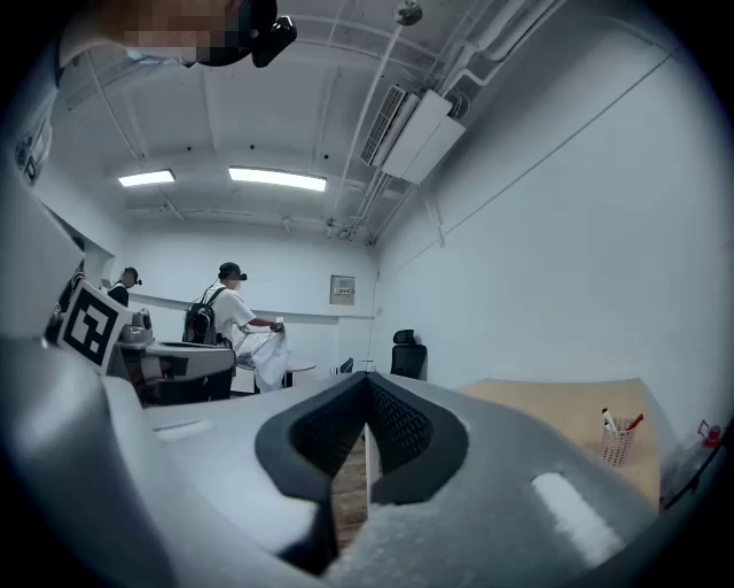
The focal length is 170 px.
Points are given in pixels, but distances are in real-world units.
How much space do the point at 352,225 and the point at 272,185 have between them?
1.412 m

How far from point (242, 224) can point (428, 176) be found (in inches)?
122.34

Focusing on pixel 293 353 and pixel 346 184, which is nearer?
pixel 346 184

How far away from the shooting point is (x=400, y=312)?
2.333 m

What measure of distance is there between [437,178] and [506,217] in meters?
1.086

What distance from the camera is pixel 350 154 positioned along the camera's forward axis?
1512mm

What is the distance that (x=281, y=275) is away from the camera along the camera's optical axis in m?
2.687

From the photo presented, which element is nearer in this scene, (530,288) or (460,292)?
(530,288)

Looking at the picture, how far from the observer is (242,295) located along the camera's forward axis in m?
2.427

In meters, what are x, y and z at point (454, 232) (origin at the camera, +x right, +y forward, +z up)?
(0.825, 1.509, 0.555)

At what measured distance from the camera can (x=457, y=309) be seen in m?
1.434

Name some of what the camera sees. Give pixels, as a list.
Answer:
- mesh pen cup (617, 440)

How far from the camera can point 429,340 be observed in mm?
1747

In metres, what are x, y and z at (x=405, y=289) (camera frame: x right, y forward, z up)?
(0.498, 2.277, 0.011)

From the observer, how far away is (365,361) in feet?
9.153

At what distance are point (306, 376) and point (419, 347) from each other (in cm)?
162.2

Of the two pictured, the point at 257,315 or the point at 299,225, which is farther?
the point at 299,225

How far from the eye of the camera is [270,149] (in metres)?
1.654
